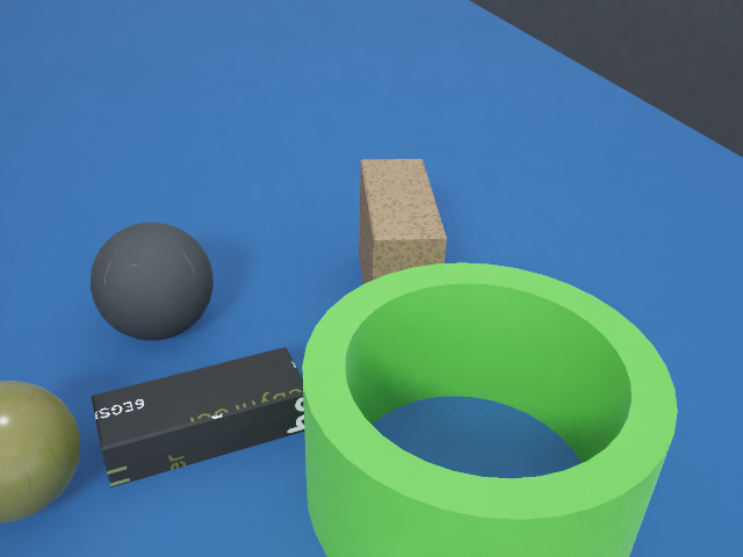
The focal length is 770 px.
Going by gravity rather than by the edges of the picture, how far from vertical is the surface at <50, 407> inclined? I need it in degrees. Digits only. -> 41
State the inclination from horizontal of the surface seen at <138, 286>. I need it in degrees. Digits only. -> 60
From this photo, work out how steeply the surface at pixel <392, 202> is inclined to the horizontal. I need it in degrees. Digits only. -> 0
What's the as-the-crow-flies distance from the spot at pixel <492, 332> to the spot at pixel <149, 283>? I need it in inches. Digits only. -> 4.5
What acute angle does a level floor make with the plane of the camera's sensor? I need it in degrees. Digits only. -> 54
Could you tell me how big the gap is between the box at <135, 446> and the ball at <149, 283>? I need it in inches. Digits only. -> 1.0
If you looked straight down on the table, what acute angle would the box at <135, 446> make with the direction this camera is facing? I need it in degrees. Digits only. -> 66
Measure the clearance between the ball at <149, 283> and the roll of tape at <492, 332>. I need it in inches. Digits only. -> 2.4
